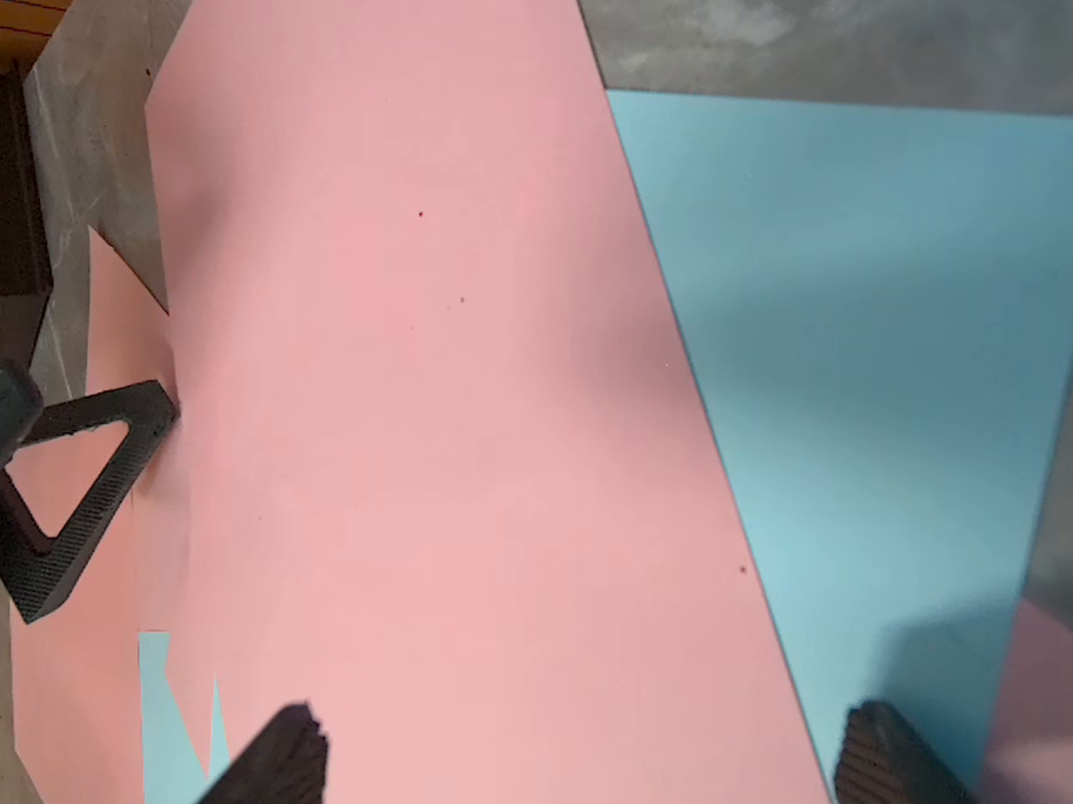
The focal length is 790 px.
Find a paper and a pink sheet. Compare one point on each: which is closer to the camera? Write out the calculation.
Paper: pixel (878, 247), depth ≈ 9.7 cm
Pink sheet: pixel (472, 570), depth ≈ 15.7 cm
Compare the depths: 9.7 < 15.7
Answer: paper
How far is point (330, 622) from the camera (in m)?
0.200
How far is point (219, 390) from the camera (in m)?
0.251
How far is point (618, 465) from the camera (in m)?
0.128
